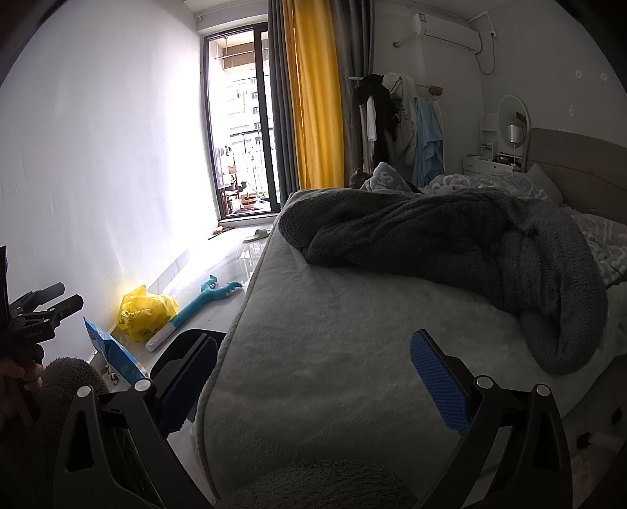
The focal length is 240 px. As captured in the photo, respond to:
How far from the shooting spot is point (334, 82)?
167.4 centimetres

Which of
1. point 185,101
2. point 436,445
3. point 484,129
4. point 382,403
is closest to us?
point 436,445

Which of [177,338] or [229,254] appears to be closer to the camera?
[177,338]

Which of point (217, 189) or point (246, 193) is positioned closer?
point (217, 189)

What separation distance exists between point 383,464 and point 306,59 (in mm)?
2400

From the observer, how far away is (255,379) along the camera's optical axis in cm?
27.0

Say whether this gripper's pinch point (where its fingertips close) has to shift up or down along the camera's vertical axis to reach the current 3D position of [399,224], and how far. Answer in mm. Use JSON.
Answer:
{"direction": "up", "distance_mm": 117}

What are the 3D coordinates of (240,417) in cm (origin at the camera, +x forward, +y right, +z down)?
(22.3, -8.2, 17.5)

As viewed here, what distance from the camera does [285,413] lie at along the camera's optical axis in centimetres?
22.6

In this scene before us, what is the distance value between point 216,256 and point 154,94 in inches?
53.88

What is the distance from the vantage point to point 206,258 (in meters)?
1.762

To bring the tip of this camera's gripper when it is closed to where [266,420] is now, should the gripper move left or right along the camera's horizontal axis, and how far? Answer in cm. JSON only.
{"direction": "left", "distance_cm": 5.3}

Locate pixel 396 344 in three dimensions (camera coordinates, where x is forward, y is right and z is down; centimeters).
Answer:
(30.3, 11.4, 11.1)

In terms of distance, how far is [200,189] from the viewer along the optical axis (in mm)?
2012

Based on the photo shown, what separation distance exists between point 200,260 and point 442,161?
2250mm

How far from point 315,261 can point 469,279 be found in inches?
13.01

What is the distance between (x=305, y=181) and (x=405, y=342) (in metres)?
1.980

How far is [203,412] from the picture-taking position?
0.777 feet

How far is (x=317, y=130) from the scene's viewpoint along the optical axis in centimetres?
186.9

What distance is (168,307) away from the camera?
102.5 centimetres

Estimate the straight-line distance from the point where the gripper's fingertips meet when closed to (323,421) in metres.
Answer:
0.153

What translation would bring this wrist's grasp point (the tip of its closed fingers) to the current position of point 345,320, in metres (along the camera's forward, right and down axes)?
(0.232, 0.048, 0.051)

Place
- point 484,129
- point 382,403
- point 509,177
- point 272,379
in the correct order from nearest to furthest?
point 382,403 < point 272,379 < point 509,177 < point 484,129

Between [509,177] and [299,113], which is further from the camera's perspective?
[299,113]

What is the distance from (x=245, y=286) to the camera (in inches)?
53.05

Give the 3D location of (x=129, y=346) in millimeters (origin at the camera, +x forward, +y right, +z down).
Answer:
(889, -915, 412)

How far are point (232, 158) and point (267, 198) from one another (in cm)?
83.6
